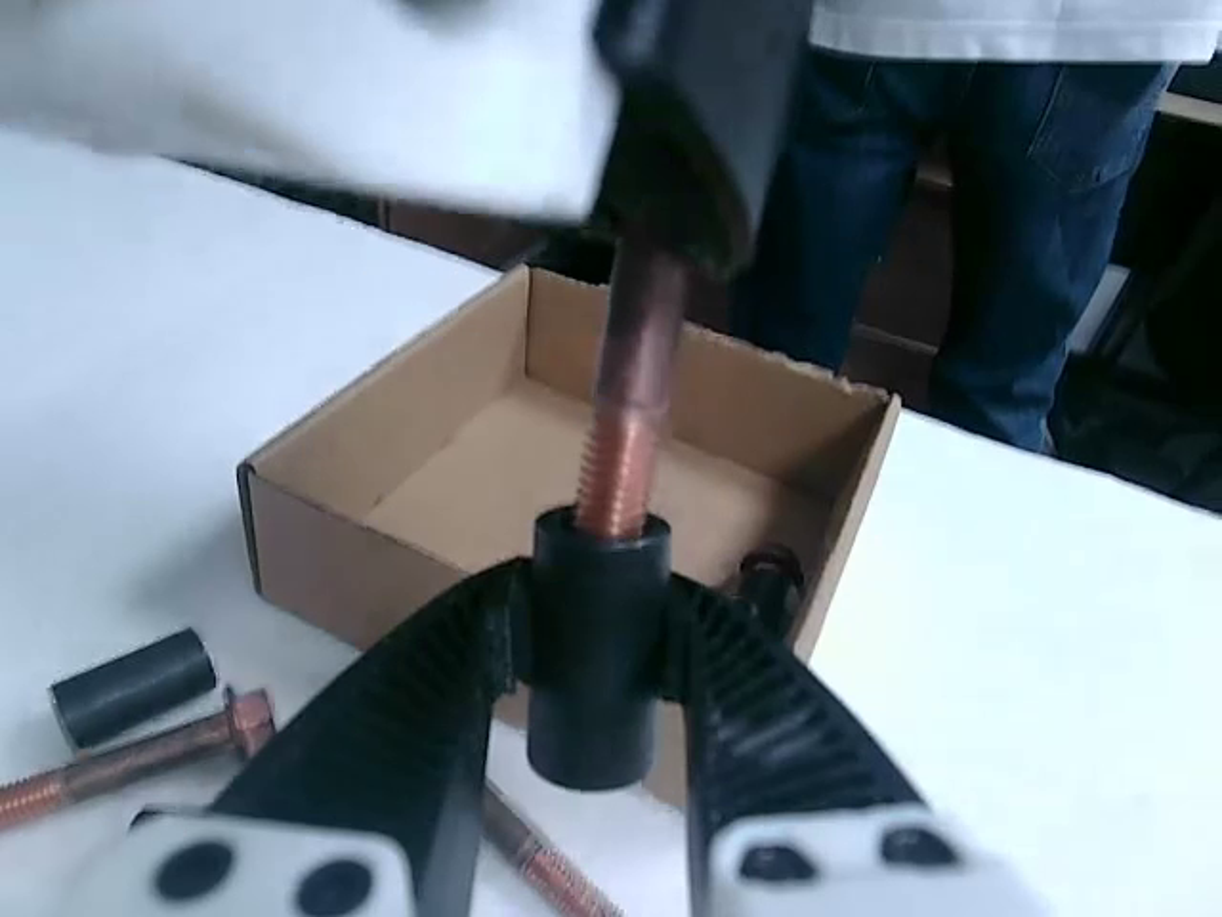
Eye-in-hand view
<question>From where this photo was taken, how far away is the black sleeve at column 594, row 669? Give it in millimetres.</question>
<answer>approximately 124 mm</answer>
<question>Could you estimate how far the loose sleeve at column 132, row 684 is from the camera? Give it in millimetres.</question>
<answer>approximately 221 mm</answer>
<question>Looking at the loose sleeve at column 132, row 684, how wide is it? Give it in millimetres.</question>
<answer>approximately 18 mm</answer>
